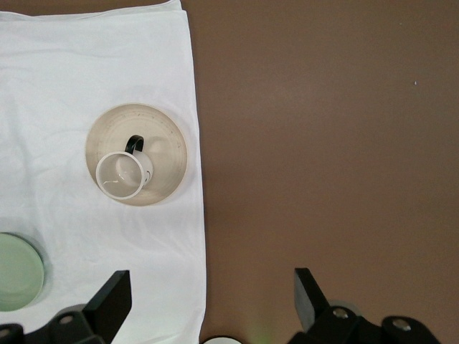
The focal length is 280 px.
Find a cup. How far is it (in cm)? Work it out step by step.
Position in the image: (123, 172)
Opposite edges: (101, 188), (147, 156)
Span in pixels = sqrt((147 - 101)^2 + (188 - 156)^2) = 56 px
Physical span: about 11.7 cm
Depth = focal length * physical span / span in pixels = 280 * 11.7 / 56 = 58.5 cm
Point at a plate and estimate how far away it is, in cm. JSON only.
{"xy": [21, 264], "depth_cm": 67.3}
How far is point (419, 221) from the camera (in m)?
0.647
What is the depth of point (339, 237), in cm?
65.8
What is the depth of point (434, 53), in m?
0.588
